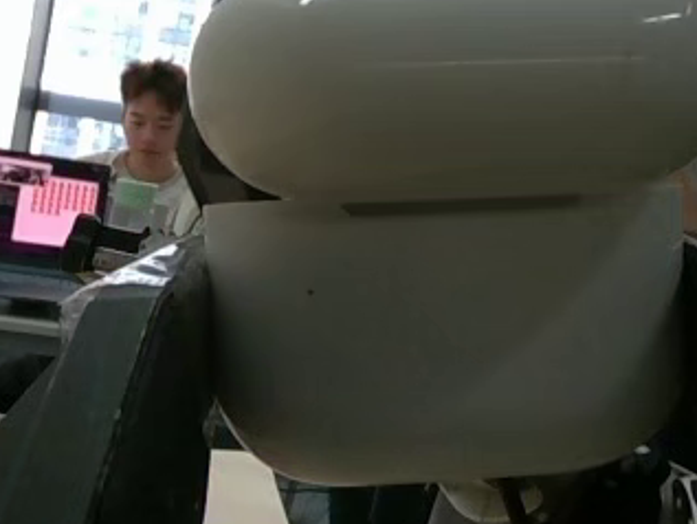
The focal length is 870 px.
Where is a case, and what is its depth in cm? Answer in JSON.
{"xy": [447, 245], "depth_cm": 8.9}
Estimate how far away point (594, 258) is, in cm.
8.9
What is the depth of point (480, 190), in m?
0.085
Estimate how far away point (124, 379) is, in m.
0.069
